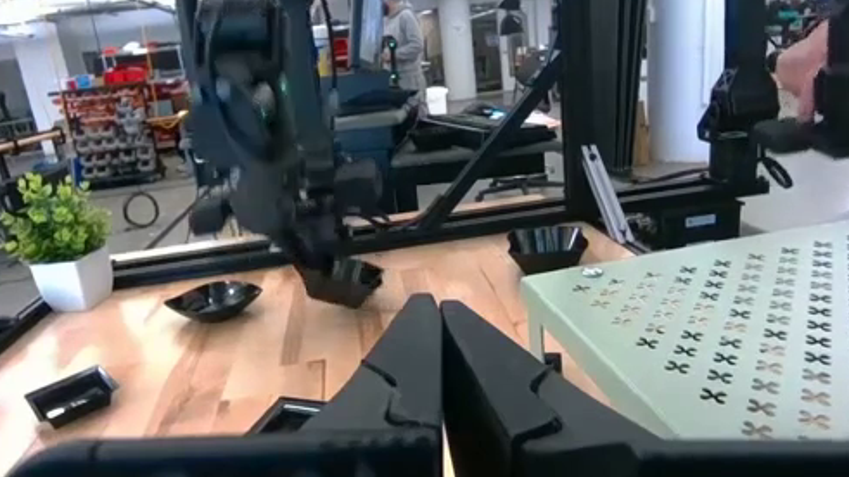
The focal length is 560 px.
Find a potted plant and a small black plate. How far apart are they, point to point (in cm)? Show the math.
Potted plant: at (56, 228), depth ≈ 70.5 cm
Small black plate: at (218, 299), depth ≈ 65.7 cm
Offset in the image plane ≈ 23.8 cm
Depth offset = 70.5 − 65.7 = 4.8 cm
Straight-line distance = √(offset in the image plane² + depth offset²) = √(23.8² + 4.8²) = 24.3 cm
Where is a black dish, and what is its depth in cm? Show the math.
Location: (559, 242)
Opposite edges: (509, 252), (586, 247)
Size in pixels = √((586 − 509)² + (252 − 247)²) = 77 px
Physical size ≈ 9.6 cm
Distance from the camera = focal length × physical size / size in pixels = 560 × 9.6 / 77 = 69.8 cm
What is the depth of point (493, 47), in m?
3.950
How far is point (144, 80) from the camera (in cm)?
423.2
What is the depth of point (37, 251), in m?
0.710
